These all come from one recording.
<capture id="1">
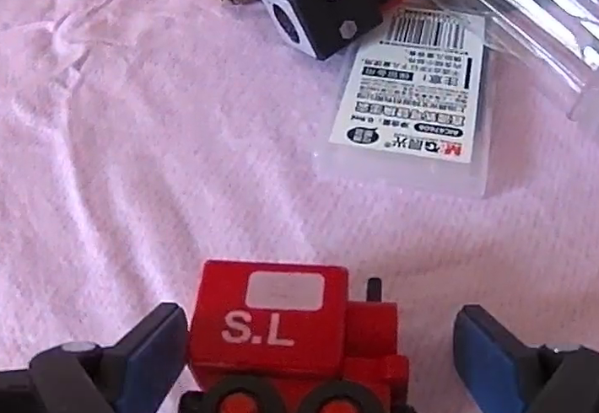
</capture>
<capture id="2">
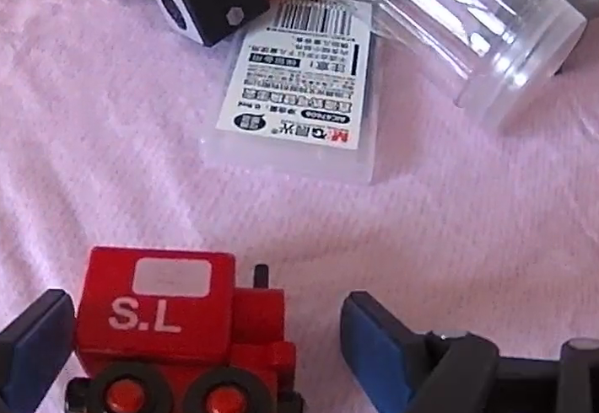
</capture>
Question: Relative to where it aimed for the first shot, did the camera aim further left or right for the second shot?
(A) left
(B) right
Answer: (B)

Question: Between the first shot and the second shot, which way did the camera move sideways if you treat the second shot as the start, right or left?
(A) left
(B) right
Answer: (A)

